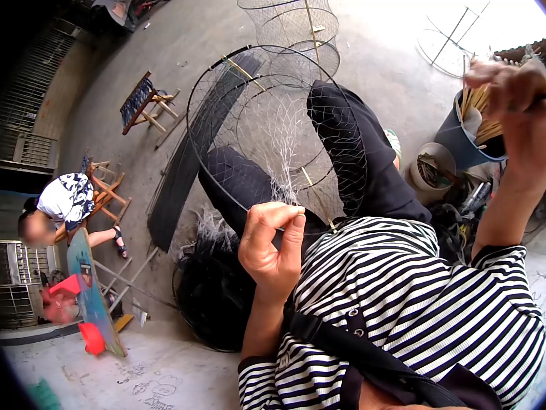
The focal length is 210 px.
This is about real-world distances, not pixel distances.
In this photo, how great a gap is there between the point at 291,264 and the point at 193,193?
0.888 m

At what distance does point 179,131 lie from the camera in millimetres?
1057

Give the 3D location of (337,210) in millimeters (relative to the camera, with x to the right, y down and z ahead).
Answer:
(163, 13, 521)

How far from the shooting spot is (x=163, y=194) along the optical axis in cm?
105.6

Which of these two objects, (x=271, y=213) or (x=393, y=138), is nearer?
(x=271, y=213)

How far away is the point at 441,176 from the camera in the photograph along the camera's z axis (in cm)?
57.1

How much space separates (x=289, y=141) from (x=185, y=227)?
0.888m

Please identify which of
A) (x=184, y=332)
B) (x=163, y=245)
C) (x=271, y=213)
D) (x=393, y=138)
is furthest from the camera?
(x=163, y=245)

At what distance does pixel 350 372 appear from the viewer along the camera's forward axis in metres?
0.139

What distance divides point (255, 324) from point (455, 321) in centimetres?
26.6

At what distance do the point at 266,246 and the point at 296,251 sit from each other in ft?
0.111

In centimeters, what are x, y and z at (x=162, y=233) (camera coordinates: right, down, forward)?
(-61.0, 15.7, 103.9)

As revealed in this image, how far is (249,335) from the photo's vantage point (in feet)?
0.979

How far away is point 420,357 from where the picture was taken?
116mm

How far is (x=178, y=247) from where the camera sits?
3.225 feet

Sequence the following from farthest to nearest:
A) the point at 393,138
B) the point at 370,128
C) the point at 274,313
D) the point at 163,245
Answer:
the point at 163,245, the point at 393,138, the point at 370,128, the point at 274,313

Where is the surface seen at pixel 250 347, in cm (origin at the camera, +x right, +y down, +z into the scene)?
(-4.3, 24.0, 29.6)

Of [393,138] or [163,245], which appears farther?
[163,245]

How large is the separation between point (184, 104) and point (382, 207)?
116.7cm

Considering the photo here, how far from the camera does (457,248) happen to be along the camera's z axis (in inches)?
20.06

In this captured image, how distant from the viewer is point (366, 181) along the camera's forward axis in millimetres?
376

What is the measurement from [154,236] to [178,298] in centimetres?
45.7
